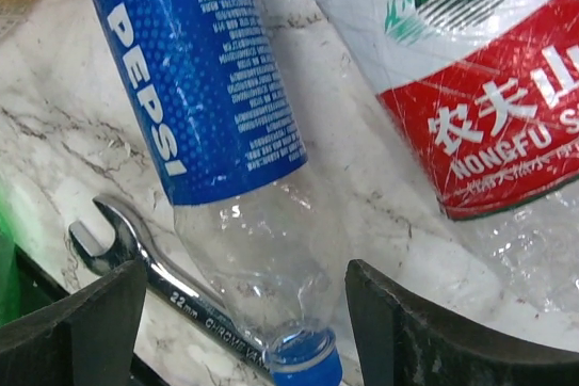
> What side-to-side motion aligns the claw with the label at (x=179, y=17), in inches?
0.7 in to the left
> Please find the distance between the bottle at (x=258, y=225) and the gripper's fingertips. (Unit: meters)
0.018 m
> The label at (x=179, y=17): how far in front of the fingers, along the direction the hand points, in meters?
0.038 m
